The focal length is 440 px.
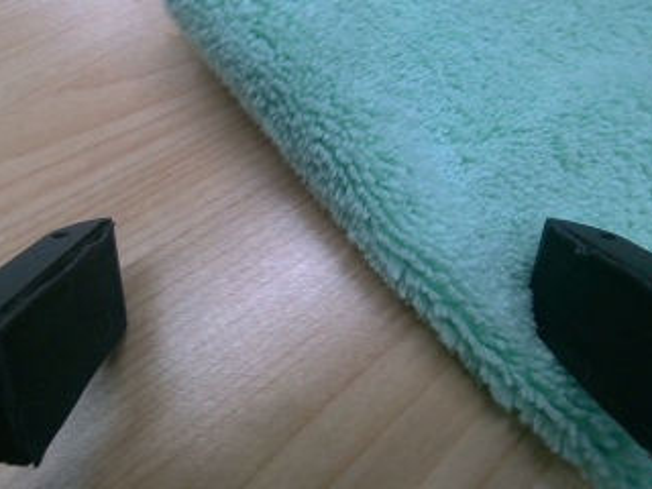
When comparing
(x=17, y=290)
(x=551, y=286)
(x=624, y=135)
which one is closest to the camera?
(x=17, y=290)

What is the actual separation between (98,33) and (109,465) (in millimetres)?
115

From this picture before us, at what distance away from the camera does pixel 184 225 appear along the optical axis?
4.08 inches

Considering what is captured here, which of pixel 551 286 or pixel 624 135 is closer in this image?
pixel 551 286

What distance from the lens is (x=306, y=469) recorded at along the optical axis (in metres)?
0.086

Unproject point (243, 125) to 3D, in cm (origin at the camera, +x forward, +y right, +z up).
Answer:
(11.6, -2.2, 3.2)

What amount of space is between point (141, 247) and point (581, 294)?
9.0 cm

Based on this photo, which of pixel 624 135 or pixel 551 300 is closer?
pixel 551 300

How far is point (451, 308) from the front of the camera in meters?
0.086

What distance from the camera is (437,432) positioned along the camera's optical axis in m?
0.091

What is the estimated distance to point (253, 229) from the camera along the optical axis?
4.13 inches

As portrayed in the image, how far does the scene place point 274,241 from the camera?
104 mm

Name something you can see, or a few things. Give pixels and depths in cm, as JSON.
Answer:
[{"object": "plush towel", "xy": [496, 131], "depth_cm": 10.5}]

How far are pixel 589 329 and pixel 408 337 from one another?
3.4 centimetres

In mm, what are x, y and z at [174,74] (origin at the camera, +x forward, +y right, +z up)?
(120, -42, 47)

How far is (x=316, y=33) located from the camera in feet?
0.338

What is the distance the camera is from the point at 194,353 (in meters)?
0.093

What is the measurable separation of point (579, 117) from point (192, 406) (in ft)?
0.364
